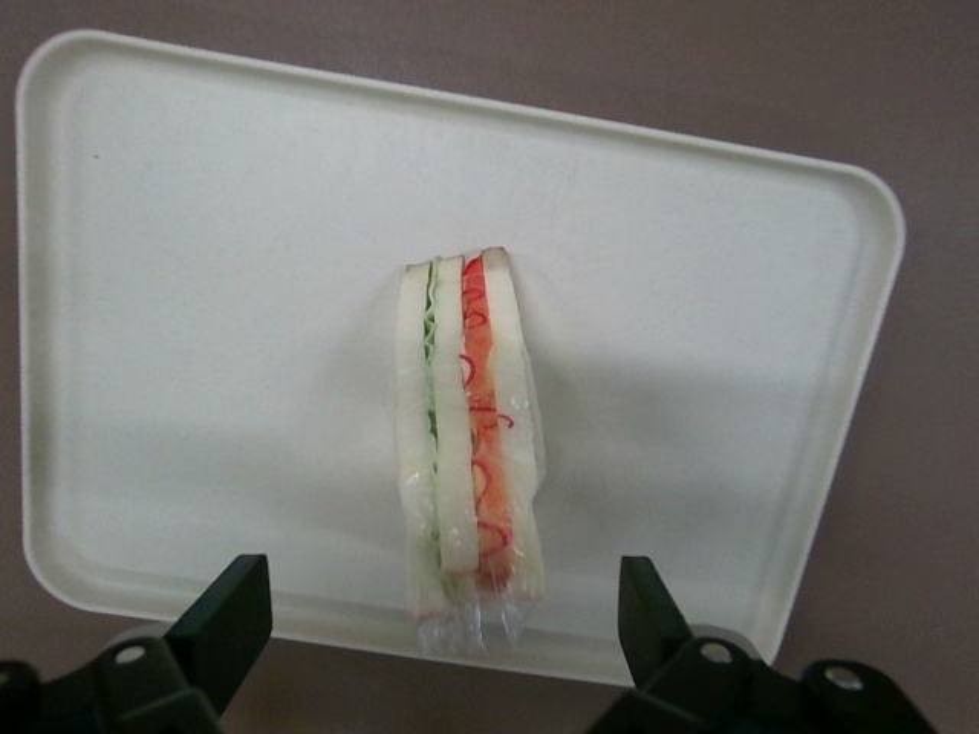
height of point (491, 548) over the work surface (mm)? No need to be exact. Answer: 98 millimeters
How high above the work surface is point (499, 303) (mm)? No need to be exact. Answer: 35 millimeters
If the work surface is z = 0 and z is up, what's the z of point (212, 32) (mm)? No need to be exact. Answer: 0 millimeters
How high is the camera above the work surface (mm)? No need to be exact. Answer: 272 millimeters
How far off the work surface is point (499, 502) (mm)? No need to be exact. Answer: 90 millimeters
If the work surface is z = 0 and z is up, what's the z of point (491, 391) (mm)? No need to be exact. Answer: 66 millimeters
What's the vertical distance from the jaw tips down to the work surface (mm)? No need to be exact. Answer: 124 millimeters
